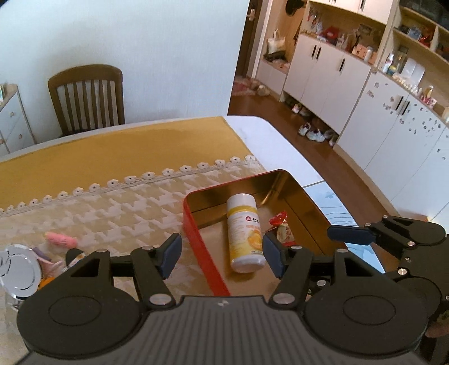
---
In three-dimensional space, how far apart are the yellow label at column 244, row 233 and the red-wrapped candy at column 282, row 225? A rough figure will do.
3 inches

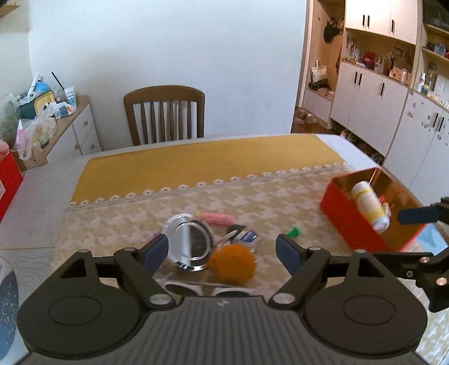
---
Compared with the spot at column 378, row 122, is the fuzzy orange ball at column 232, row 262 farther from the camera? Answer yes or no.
No

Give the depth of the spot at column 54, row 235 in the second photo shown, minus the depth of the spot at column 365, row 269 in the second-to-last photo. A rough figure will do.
9 inches

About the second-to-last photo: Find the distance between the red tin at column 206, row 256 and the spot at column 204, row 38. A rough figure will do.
44 inches

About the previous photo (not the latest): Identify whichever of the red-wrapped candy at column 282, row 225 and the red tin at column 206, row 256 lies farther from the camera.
The red-wrapped candy

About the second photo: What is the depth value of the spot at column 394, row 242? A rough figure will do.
12 inches

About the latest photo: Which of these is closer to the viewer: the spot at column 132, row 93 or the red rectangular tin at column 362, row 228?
The red rectangular tin at column 362, row 228

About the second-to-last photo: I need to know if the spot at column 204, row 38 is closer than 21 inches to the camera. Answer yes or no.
No

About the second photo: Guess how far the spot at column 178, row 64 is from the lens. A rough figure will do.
38 inches

